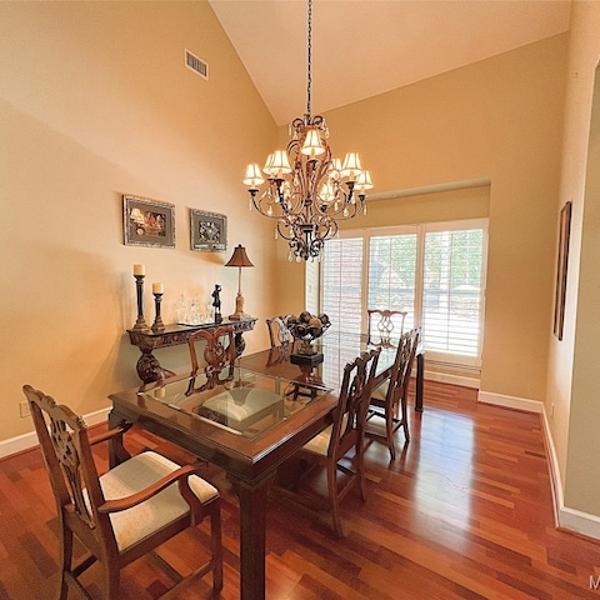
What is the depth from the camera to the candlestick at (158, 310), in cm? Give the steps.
Opposite edges: (158, 292), (158, 332)
Real span across the line of sight ≈ 38.7 cm
Span in pixels = 332 - 292 = 40 px
Focal length ≈ 330 px
Depth = focal length · real span / span in pixels = 330 · 38.7 / 40 = 319.3 cm
